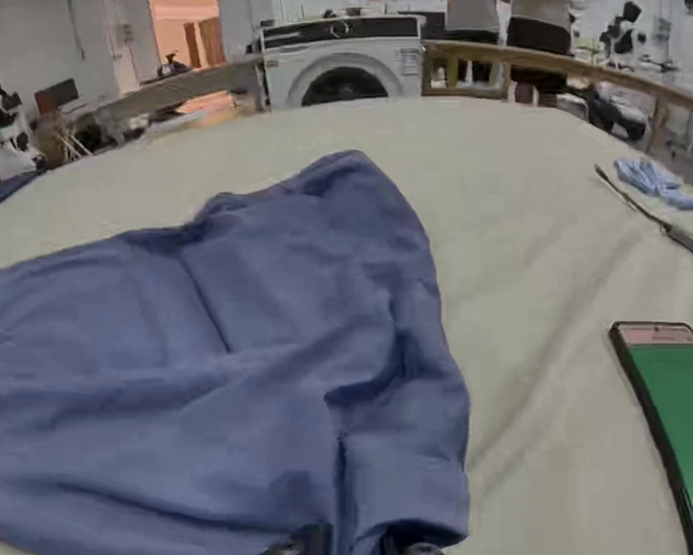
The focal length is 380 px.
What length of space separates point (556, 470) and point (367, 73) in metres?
1.525

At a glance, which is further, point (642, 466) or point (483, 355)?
point (483, 355)

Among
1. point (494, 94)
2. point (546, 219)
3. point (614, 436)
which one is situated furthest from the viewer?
point (494, 94)

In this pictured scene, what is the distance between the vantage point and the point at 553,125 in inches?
30.36

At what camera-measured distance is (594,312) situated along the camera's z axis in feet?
0.756

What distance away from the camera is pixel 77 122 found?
4189 mm

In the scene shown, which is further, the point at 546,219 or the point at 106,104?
the point at 106,104

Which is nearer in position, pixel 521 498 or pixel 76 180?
pixel 521 498

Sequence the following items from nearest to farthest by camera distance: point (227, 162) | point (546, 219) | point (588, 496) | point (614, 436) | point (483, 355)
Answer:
1. point (588, 496)
2. point (614, 436)
3. point (483, 355)
4. point (546, 219)
5. point (227, 162)

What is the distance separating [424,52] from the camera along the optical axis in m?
1.336

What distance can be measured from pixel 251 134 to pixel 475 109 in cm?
53.1

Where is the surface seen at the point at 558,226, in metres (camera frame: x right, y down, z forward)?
(0.204, -0.058, 0.334)

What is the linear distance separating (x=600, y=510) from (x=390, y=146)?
550mm

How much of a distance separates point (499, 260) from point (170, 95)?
1685 millimetres

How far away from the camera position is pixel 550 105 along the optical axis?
215.1 centimetres

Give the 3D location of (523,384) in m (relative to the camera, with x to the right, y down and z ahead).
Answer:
(0.098, 0.055, 0.188)

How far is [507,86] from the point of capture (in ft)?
7.231

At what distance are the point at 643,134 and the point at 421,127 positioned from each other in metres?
4.139

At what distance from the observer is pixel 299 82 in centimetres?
139.4

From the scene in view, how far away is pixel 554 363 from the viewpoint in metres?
0.198

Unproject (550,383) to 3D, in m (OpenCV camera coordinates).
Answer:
(0.115, 0.055, 0.186)

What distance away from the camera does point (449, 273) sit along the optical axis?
0.276m

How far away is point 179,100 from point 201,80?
0.172m
